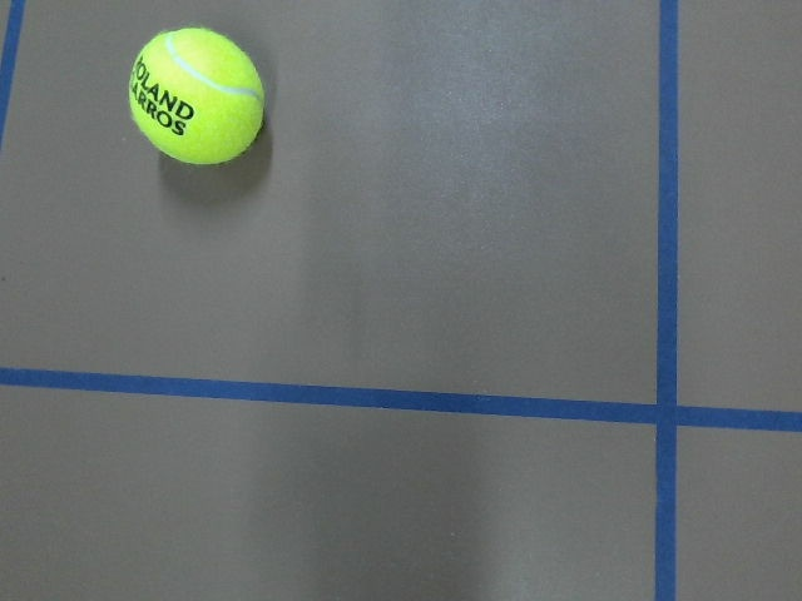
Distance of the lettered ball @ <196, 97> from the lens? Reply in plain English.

About 284 mm from the camera.

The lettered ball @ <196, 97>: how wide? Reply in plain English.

Best guess: 68 mm.

